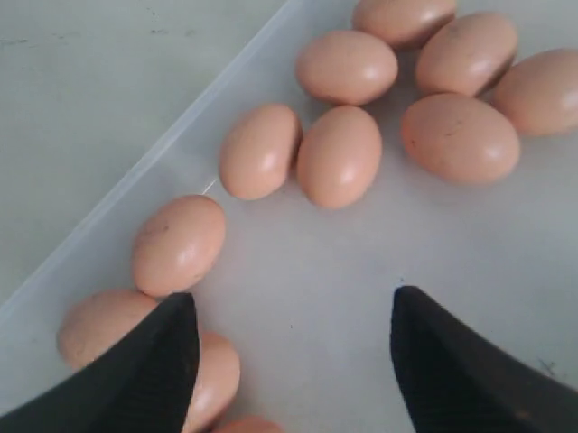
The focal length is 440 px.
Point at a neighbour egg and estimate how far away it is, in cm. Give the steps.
Location: (340, 152)
Edges: (323, 207), (356, 107)
Size in pixels = √((356 - 323)² + (207 - 107)²) = 105 px
Actual size ≈ 5.5 cm
Distance = focal length × actual size / size in pixels = 440 × 5.5 / 105 = 23.0 cm
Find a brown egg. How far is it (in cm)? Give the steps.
Location: (348, 67)
Edges: (296, 68), (397, 68)
Size in pixels = 397 - 296 = 101 px
Actual size ≈ 5.6 cm
Distance = focal length × actual size / size in pixels = 440 × 5.6 / 101 = 24.4 cm
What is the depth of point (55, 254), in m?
0.28
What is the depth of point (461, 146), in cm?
21.0
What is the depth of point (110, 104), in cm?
31.3
